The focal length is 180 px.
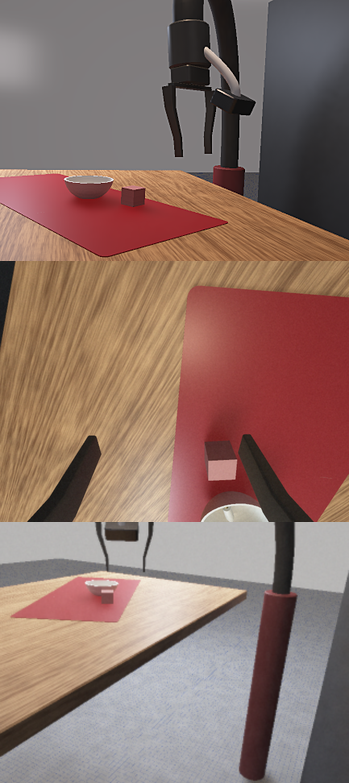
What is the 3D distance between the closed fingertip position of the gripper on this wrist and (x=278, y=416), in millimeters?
146

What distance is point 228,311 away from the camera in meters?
0.145

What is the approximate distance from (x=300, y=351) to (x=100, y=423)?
8.10 inches

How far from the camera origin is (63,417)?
7.49 inches

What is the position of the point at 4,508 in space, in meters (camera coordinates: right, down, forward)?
(-0.243, 0.168, 0.256)

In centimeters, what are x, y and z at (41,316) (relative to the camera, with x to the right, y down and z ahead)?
(-11.0, -6.2, 14.9)

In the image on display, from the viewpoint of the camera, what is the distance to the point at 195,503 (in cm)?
24.5

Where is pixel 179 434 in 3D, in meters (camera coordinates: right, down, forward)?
(0.006, 0.048, 0.197)

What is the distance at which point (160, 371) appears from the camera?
0.168 m

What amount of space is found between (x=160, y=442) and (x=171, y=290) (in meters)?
0.152

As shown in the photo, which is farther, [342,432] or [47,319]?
[342,432]

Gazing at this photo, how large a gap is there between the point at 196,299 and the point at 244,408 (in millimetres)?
112

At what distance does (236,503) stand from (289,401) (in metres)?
0.124

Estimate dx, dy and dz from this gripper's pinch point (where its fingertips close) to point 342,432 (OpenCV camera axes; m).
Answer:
(0.183, 0.017, 0.102)

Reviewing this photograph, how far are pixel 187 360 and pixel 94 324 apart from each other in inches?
3.33

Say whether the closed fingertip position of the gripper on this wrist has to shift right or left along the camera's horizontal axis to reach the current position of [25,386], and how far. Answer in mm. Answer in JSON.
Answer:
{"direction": "left", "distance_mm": 144}

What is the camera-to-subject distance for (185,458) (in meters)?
0.211

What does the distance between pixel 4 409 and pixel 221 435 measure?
23.1 centimetres

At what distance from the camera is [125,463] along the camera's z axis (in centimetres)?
21.7

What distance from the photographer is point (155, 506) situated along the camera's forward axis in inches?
9.86

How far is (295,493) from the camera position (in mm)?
235

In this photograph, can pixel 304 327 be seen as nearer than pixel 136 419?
Yes

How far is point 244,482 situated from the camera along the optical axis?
0.745 ft

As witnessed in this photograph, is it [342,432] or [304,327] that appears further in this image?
[342,432]
